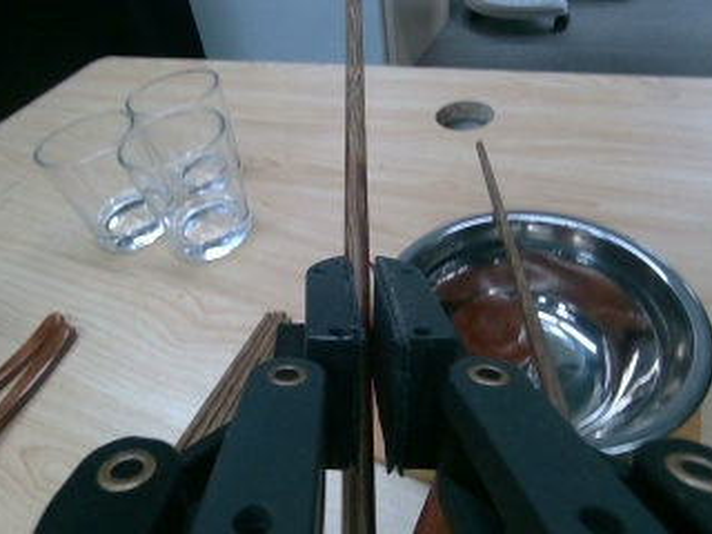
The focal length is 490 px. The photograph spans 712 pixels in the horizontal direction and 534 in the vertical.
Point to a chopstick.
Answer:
(357, 167)

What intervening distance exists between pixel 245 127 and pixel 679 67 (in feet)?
5.19

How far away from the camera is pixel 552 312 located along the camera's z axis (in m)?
0.26

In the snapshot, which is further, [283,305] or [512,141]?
[512,141]

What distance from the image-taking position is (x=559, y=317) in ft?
0.86

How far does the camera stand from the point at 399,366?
0.251 ft

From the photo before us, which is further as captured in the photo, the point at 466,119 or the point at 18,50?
the point at 18,50

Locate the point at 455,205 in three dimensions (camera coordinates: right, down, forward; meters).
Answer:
(0.069, -0.043, 0.350)

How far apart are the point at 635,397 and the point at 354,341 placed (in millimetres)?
187

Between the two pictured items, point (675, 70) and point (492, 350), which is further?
point (675, 70)

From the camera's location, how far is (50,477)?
24.3cm

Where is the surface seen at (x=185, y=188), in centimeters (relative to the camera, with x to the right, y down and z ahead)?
(-10.9, -5.0, 30.1)

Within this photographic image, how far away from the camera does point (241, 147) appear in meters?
0.45

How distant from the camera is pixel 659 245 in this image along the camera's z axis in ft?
0.99

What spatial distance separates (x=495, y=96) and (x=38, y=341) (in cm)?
41.5

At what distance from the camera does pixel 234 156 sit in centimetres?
32.8

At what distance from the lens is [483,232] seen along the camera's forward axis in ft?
0.87

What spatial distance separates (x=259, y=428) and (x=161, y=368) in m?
0.25
